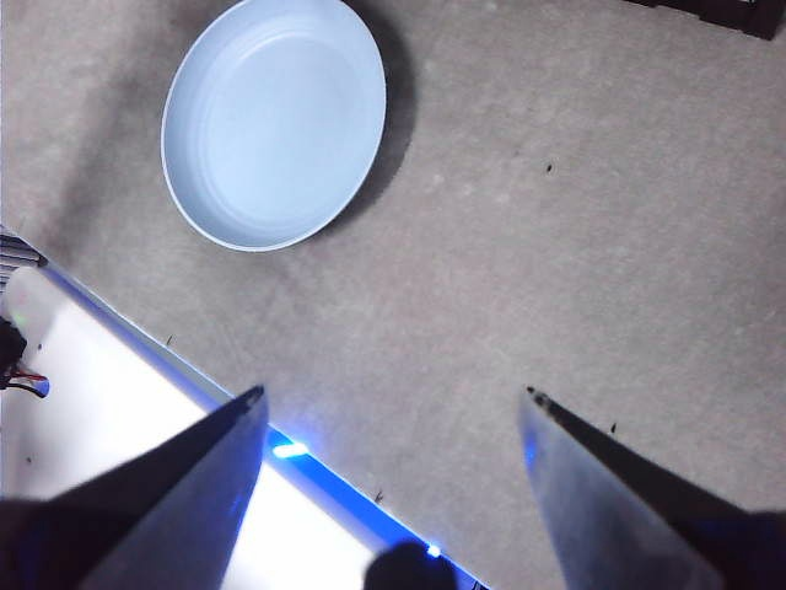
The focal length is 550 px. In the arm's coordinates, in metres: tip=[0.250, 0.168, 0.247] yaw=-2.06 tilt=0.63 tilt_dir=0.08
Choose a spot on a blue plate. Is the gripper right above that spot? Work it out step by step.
Blue plate: pixel (276, 123)
Spot straight below the gripper: (535, 387)
Error right in the picture ≈ -0.193 m
Error up in the picture ≈ 0.202 m
Picture right, in the arm's axes = (cos(yaw), sin(yaw)) = (cos(-2.06), sin(-2.06)) = (-0.470, -0.883)
Picture up, in the arm's axes = (-sin(yaw), cos(yaw)) = (0.883, -0.470)
Move = error right × picture right + error up × picture up = -0.193 × (-0.470, -0.883) + 0.202 × (0.883, -0.470) = (0.269, 0.075) m
Goal = tip + move = (0.250, 0.168) + (0.269, 0.075) = (0.519, 0.243) m
Distance to move = √(0.269² + 0.075²) = 0.279 m
Lined up (within 0.02 m)? 0.279 ≥ 0.02, so no
